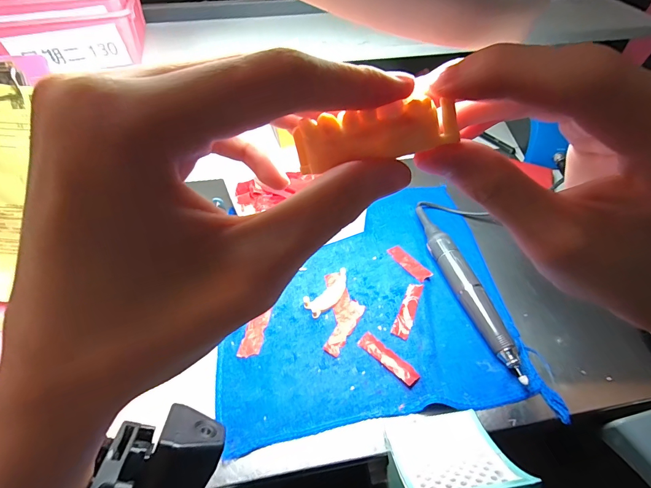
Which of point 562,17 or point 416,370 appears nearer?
point 416,370

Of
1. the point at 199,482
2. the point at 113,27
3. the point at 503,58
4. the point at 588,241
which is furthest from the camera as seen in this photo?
the point at 113,27

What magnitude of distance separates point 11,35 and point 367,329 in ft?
1.55

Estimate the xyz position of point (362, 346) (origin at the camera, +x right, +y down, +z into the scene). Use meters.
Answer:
(0.034, 0.095, 0.332)

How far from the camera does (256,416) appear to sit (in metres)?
0.30

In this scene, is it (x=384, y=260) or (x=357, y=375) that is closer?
(x=357, y=375)

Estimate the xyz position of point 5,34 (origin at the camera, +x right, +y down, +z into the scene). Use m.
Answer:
(-0.329, -0.216, 0.375)

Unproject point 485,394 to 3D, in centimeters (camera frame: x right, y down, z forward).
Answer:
(13.8, 12.9, 30.5)

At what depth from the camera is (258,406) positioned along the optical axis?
305 millimetres

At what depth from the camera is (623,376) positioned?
301 mm

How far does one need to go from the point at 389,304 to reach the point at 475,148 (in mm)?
253

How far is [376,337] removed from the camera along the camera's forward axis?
1.106 feet

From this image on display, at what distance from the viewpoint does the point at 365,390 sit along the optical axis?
0.31 metres

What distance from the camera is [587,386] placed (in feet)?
1.04

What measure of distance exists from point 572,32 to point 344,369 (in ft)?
2.53

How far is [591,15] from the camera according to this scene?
61.8 cm

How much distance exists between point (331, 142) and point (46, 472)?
138 mm

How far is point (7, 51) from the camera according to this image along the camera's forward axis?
38.4 cm

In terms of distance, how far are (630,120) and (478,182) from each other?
0.05 metres

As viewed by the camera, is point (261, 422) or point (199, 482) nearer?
point (199, 482)

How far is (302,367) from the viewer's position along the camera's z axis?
1.065ft

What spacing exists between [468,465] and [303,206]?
236 mm

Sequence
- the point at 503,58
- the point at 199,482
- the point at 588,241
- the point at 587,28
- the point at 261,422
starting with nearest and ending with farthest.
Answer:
the point at 503,58
the point at 588,241
the point at 199,482
the point at 261,422
the point at 587,28
